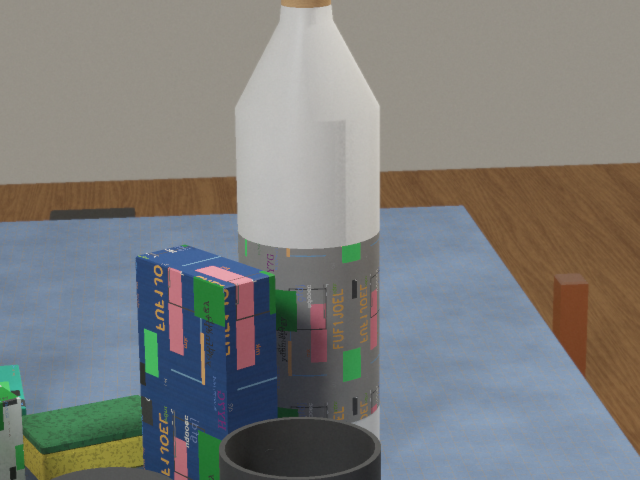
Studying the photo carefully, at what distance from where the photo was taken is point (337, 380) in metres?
1.098

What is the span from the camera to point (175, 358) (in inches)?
40.65

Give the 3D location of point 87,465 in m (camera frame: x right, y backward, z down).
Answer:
(-0.146, -1.129, 0.142)

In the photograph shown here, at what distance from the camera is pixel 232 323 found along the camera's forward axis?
3.258 ft

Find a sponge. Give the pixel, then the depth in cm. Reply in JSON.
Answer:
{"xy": [84, 437], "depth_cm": 112.5}

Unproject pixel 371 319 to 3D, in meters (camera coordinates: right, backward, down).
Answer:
(0.032, -1.108, 0.049)

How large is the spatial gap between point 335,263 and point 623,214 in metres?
4.170

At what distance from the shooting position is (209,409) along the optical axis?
1.016 meters

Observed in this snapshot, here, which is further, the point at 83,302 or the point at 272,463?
the point at 83,302

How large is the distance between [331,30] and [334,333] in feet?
0.600

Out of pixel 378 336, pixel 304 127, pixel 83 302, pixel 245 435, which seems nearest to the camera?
pixel 245 435

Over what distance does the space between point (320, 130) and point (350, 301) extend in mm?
110

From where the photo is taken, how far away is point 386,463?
1151 mm

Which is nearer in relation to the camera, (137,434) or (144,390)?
(144,390)

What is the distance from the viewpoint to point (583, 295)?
11.579ft

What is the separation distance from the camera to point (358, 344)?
1101 mm

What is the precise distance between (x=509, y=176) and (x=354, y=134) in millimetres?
4577

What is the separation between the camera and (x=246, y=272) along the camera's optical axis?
1010 mm
